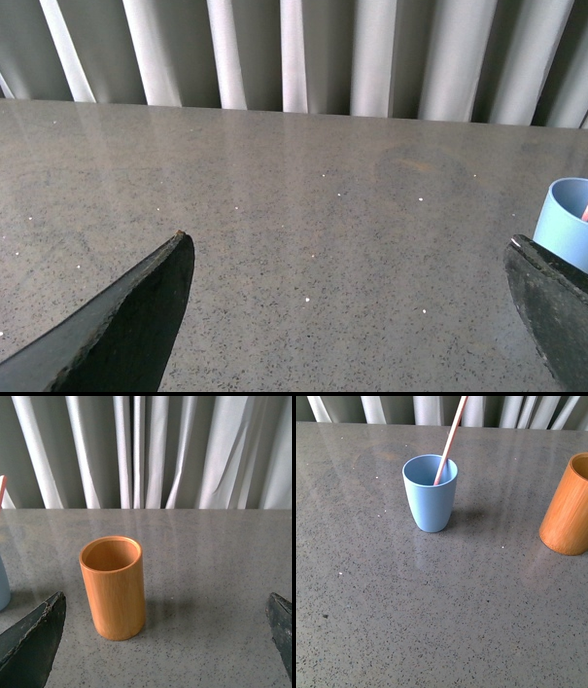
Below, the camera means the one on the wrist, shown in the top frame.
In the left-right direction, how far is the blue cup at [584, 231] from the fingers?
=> 0.226 meters to the right
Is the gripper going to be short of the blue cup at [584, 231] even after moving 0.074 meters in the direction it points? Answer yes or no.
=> yes
